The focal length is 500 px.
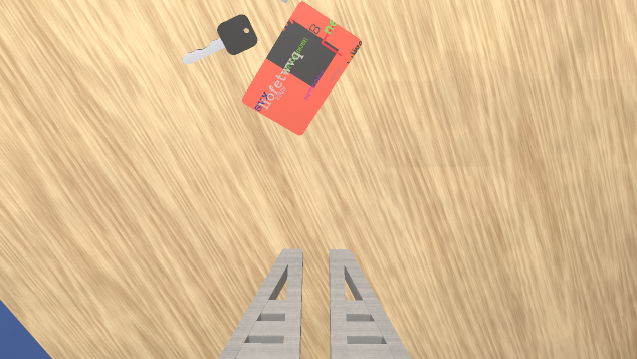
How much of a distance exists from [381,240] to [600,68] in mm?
222

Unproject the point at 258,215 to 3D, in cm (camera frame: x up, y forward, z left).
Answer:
(-3.0, 42.1, 5.0)

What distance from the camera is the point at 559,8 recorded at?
0.370m

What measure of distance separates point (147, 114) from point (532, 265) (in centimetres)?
36.1

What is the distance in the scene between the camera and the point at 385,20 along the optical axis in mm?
364

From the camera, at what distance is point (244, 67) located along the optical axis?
0.370 metres

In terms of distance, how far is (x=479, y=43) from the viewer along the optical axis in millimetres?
376

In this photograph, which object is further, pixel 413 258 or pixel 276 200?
pixel 413 258

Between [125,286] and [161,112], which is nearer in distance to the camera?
[161,112]

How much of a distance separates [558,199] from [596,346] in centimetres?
18.6

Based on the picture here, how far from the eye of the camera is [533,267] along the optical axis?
1.528ft

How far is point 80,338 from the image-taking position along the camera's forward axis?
0.459 meters

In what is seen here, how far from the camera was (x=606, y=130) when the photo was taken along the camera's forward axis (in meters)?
0.414

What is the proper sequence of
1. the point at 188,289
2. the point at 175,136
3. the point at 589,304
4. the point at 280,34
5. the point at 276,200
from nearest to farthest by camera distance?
the point at 280,34 < the point at 175,136 < the point at 276,200 < the point at 188,289 < the point at 589,304

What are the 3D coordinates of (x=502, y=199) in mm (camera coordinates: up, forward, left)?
(-17, 433, -159)

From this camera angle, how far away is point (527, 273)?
46.8 cm

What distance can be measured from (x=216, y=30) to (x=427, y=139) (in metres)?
0.182
